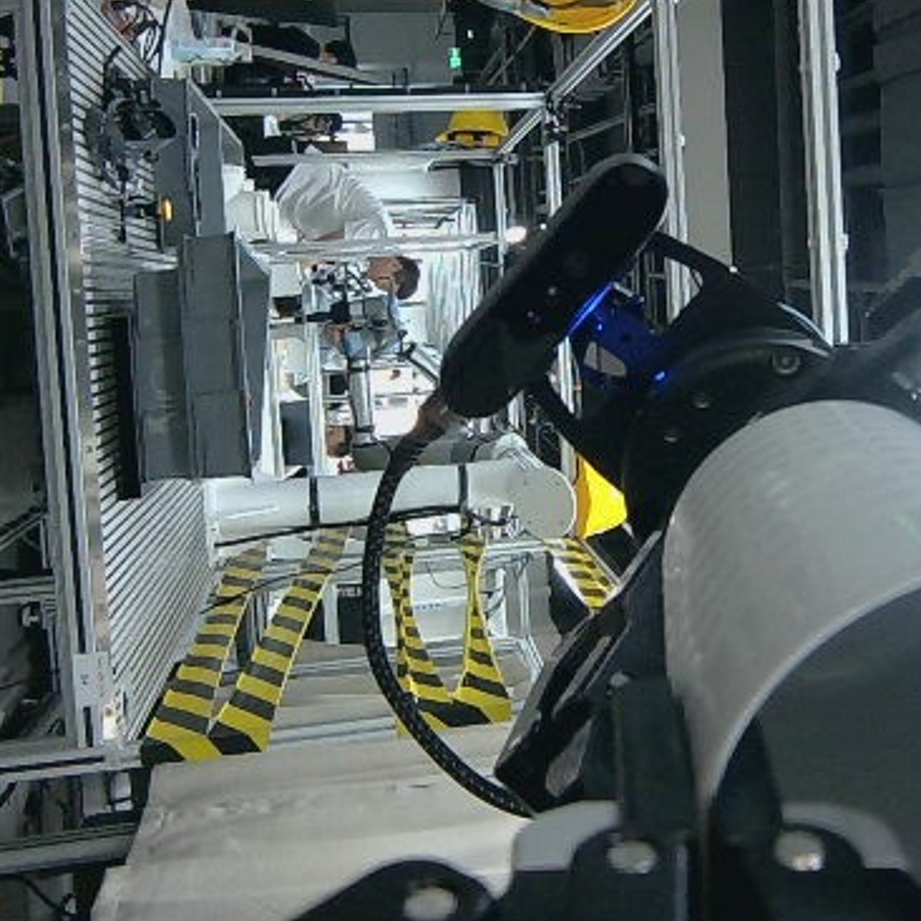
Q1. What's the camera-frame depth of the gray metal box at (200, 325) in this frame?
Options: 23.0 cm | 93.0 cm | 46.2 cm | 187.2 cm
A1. 187.2 cm

